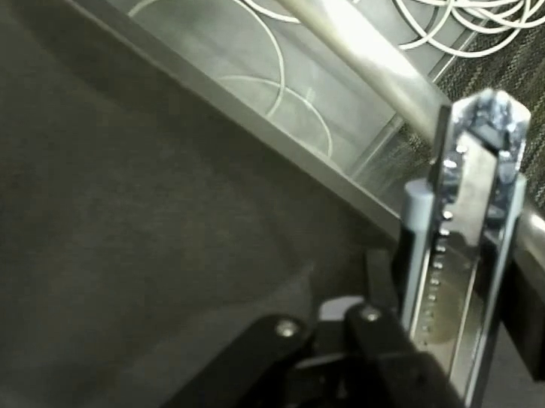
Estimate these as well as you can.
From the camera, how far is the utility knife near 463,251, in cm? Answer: 15.2 cm
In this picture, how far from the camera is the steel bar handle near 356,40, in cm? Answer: 26.2 cm
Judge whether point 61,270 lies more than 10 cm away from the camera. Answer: yes
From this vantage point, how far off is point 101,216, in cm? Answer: 19.9 cm
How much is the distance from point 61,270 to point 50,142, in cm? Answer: 4.7 cm
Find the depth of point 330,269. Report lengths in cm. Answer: 21.0 cm
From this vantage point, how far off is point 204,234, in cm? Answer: 20.3 cm
